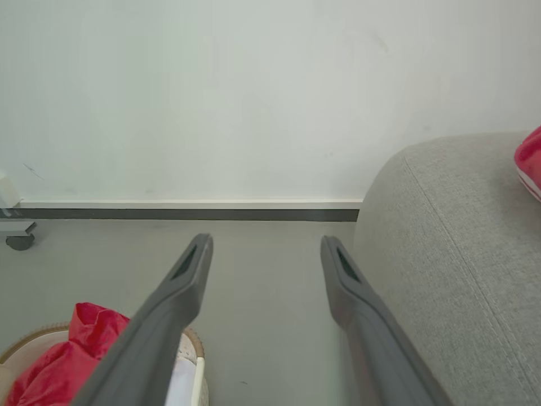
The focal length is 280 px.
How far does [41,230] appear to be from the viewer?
81.4 cm

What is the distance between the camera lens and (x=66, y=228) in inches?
32.25

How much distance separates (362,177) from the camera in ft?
2.175

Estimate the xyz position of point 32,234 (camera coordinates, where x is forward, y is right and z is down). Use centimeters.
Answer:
(80.2, -72.1, 9.4)

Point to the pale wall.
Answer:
(191,84)

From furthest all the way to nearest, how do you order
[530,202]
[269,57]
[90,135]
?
[90,135]
[269,57]
[530,202]

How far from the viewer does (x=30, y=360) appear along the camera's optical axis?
365mm

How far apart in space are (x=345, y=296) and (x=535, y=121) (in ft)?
2.340

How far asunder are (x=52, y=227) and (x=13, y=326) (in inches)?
13.93

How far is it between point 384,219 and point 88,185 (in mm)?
790

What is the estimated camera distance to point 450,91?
53.6 cm

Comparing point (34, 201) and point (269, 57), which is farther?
point (34, 201)

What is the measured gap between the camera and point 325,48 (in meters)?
0.522

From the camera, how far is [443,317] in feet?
0.666

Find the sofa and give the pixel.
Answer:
(473,253)

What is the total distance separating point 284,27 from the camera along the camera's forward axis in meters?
0.512

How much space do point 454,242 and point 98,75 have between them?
707 mm

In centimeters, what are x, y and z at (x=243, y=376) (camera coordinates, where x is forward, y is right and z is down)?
(44.7, -4.8, 29.9)

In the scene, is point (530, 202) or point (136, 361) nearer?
point (136, 361)
